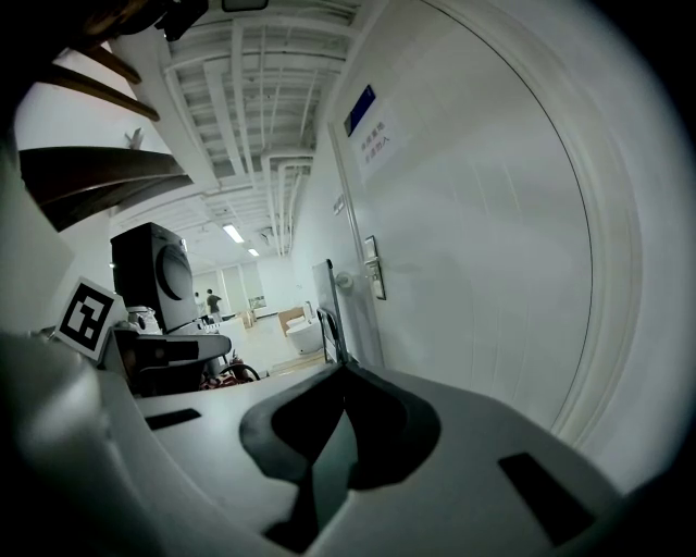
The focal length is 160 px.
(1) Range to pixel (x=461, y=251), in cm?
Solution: 40.8 cm from the camera.
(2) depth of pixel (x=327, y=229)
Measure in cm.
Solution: Estimated at 146.2 cm.
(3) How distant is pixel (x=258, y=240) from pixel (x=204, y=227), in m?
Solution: I'd say 1.582 m.
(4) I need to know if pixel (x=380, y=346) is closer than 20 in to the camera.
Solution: no
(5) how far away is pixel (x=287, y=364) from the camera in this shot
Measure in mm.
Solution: That's 2050 mm.
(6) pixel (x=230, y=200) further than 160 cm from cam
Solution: yes
